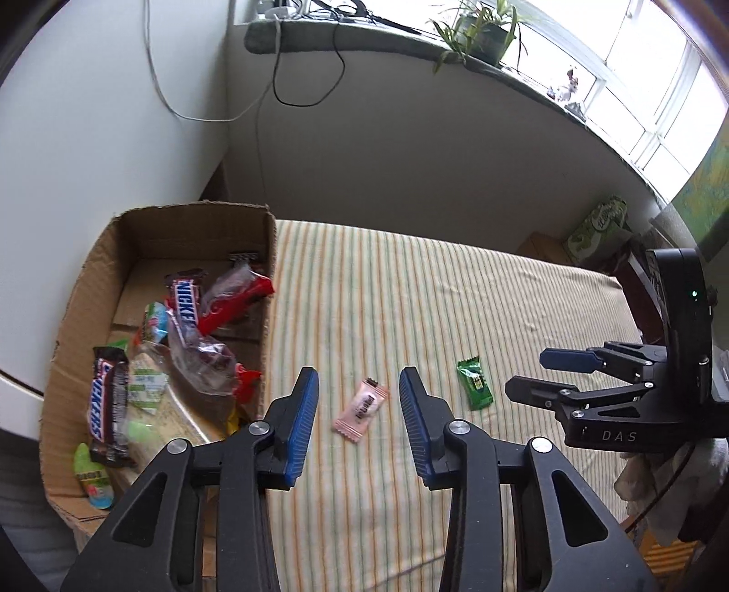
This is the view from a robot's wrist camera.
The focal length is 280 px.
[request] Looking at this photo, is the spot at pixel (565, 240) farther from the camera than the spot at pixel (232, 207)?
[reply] Yep.
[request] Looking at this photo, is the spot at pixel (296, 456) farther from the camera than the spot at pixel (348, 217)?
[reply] Nope.
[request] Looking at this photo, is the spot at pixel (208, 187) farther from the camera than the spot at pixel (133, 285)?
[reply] Yep.
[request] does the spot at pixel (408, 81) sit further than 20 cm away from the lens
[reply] Yep.
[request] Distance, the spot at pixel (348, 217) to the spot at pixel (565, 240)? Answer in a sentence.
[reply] Measured in 3D, the distance from the spot at pixel (348, 217) to the spot at pixel (565, 240) is 80.0 cm.
